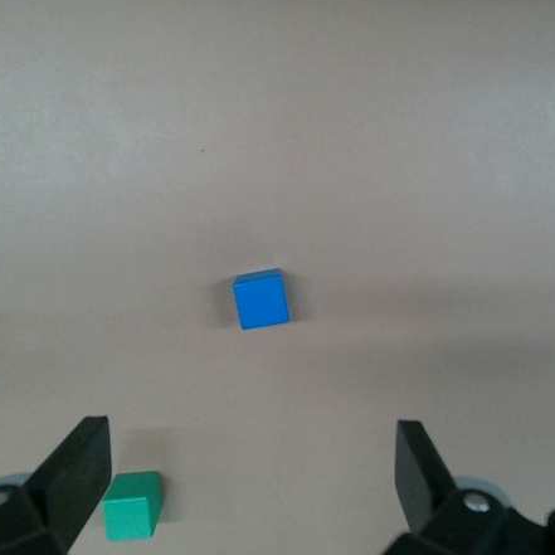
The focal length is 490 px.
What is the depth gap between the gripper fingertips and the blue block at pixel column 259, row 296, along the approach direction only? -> 32.9 cm
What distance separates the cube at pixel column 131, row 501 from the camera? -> 51.7 cm
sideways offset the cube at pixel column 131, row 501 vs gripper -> Left by 15.6 cm
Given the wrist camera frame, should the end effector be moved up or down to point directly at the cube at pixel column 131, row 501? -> Down
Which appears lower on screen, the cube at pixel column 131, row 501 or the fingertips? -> The cube at pixel column 131, row 501
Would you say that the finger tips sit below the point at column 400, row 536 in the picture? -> No
